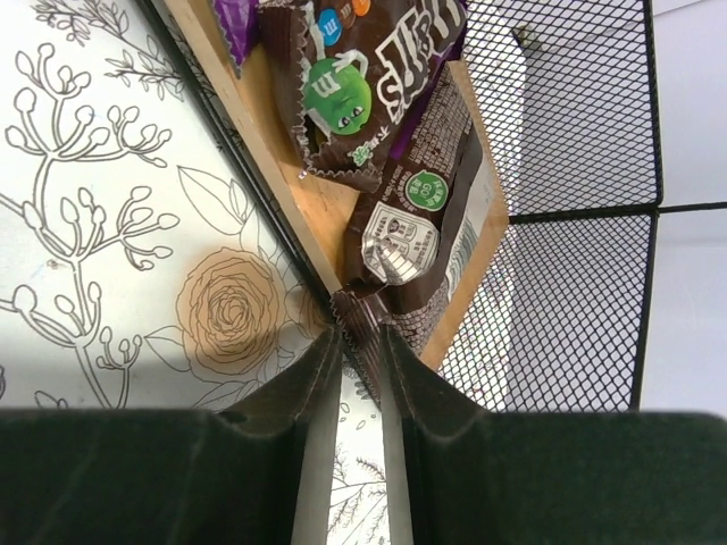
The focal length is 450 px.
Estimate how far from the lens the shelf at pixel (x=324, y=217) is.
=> 146 millimetres
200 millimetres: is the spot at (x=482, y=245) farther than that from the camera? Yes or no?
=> Yes
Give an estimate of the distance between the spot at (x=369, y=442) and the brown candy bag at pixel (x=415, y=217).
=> 99 millimetres
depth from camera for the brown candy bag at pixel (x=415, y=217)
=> 160 millimetres
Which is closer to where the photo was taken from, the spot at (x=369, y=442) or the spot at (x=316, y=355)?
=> The spot at (x=316, y=355)
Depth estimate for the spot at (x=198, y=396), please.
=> 126 millimetres
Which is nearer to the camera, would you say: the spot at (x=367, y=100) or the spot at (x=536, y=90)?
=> The spot at (x=367, y=100)
